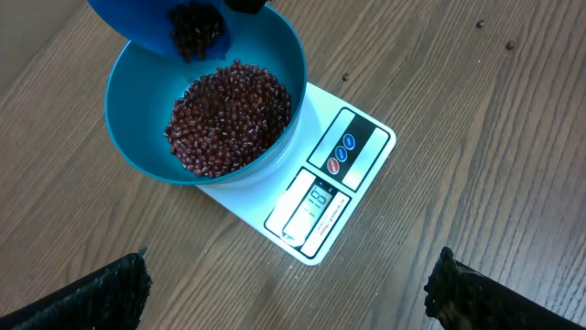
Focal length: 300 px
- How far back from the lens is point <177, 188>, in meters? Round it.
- I'd estimate 0.32 m.
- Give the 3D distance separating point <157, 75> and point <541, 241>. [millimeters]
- Around 379 mm.
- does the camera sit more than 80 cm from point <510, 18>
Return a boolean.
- false
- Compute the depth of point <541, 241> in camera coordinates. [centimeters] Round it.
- Point <541, 241> sits about 26 cm away.
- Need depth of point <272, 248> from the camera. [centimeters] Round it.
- I'd estimate 29 cm.
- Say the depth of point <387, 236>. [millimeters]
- It's about 275 mm away.
